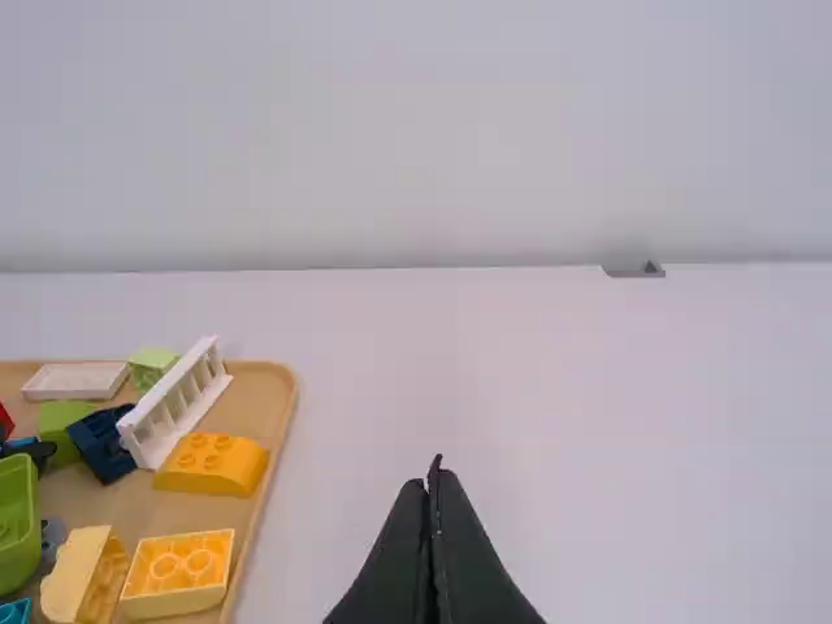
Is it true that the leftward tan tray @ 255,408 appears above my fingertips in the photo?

Yes

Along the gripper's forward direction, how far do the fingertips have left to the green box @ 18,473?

0.137 metres

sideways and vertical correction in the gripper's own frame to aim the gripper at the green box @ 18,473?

Left 0.221 metres / down 0.123 metres

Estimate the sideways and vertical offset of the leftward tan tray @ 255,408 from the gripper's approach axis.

Left 0.127 metres / down 0.153 metres

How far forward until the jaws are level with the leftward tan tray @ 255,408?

0.236 metres

